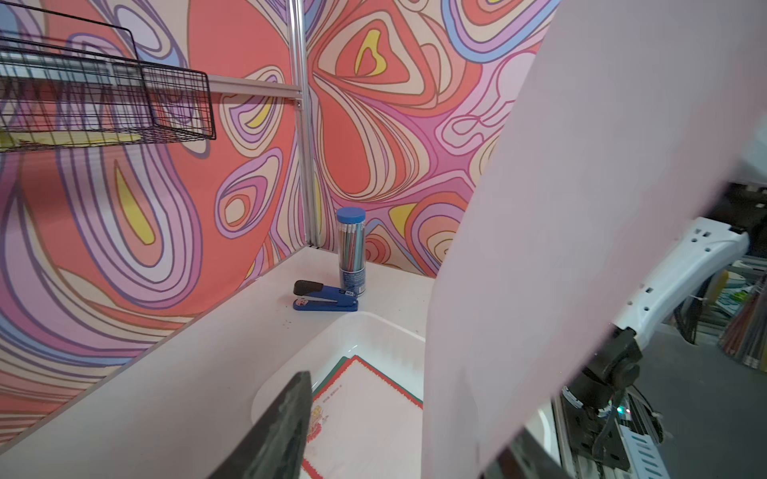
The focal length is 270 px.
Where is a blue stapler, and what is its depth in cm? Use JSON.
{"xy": [339, 300], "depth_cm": 62.8}
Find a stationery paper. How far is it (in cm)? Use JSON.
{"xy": [363, 440], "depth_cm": 38.2}
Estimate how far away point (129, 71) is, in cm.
42.0
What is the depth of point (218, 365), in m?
0.492
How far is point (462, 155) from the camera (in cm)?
68.6
